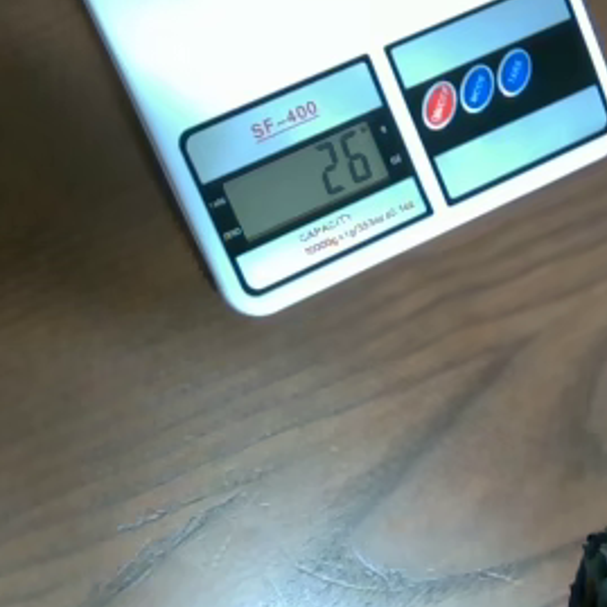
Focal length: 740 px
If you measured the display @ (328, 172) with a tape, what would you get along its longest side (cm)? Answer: 5.1 centimetres
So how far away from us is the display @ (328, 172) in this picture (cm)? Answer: 23.2 centimetres
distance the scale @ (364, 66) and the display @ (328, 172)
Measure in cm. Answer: 3.6 centimetres
